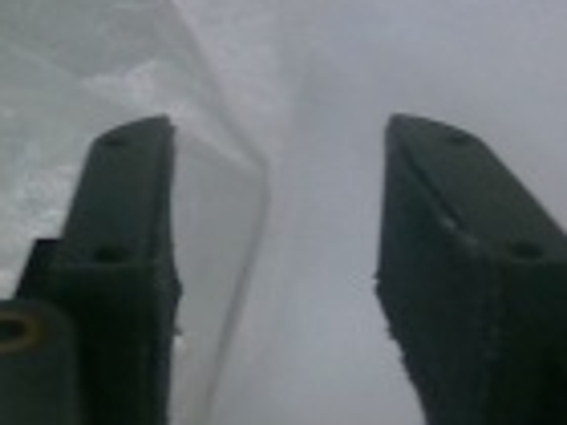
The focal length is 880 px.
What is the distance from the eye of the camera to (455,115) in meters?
0.224

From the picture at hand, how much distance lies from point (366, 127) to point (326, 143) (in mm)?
11

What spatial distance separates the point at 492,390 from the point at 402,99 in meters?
0.154

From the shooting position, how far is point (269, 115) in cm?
22.4

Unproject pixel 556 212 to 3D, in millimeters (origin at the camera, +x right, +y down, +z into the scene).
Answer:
(63, 0, 212)

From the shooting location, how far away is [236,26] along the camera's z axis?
0.235 meters

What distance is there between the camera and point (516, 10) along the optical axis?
23.7cm

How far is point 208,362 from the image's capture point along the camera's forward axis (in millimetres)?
197

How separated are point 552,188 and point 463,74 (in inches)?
1.46

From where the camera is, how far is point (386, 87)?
22.8 cm

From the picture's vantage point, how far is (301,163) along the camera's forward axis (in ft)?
0.718

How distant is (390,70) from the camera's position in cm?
23.0

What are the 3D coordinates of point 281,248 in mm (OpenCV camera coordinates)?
(-1, 8, 209)

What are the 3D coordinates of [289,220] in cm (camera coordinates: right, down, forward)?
(0.1, 0.2, 21.2)

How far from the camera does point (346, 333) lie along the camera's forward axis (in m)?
0.200
